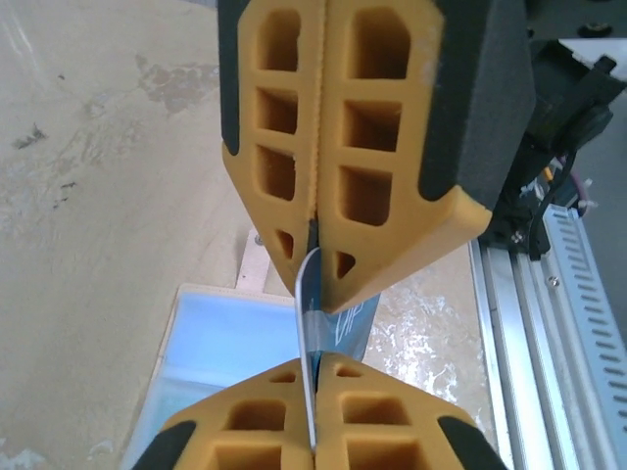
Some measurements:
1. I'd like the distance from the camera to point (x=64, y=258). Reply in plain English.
300 mm.
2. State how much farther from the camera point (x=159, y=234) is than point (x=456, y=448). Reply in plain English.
271 mm farther.
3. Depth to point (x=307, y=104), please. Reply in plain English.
I'd say 69 mm.
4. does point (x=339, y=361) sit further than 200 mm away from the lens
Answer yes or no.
no
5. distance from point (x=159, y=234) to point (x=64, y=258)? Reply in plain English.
Approximately 73 mm.
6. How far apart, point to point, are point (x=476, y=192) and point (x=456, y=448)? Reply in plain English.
I get 41 mm.
